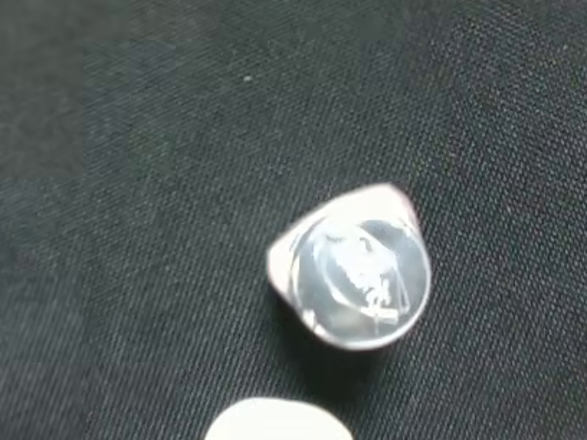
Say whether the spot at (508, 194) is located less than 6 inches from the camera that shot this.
Nope

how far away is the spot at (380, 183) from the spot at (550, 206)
As the crow flies, the spot at (550, 206) to the spot at (380, 183) is 2 inches.

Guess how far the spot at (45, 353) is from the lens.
The camera sees the spot at (45, 353) at a depth of 11 inches.

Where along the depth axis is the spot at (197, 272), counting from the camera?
The depth of the spot at (197, 272) is 11 inches.

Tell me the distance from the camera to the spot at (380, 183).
The spot at (380, 183) has a depth from the camera of 11 inches.

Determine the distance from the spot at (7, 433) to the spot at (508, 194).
The spot at (7, 433) and the spot at (508, 194) are 7 inches apart.

